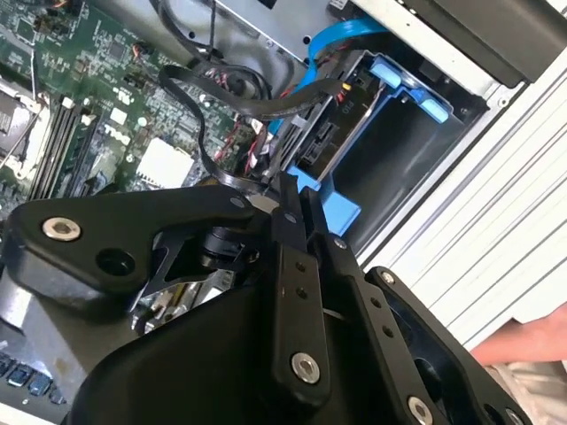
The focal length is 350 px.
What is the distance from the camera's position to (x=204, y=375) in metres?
0.064

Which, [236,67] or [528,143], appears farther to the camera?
[528,143]

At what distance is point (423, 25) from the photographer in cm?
16.1

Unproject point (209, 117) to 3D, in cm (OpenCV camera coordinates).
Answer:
(-6.9, -8.9, 33.2)

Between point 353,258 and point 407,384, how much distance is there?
5.4cm

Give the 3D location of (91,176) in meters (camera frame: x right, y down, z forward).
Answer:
(-0.197, -0.036, 0.361)

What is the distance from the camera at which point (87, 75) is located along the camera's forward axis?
323mm

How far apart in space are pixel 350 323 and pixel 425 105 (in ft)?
0.454

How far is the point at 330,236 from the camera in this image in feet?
0.418

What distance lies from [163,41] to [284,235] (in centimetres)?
28.5

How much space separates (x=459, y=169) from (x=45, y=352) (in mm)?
373

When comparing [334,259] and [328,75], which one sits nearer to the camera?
[334,259]

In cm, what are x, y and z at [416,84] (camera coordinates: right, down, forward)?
(7.3, -6.9, 19.0)

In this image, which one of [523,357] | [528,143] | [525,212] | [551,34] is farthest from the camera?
[523,357]

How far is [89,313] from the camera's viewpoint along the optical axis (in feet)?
0.221

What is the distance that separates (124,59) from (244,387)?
1.089ft

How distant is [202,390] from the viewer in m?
0.061

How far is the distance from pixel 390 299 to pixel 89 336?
0.275 feet

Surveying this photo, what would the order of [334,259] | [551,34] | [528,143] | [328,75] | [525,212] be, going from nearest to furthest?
[334,259], [551,34], [328,75], [528,143], [525,212]

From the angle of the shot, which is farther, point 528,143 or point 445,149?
point 528,143

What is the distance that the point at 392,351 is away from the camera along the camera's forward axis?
0.256ft

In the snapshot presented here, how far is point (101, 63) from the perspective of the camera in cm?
31.8

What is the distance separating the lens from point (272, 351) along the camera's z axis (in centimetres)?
6.6
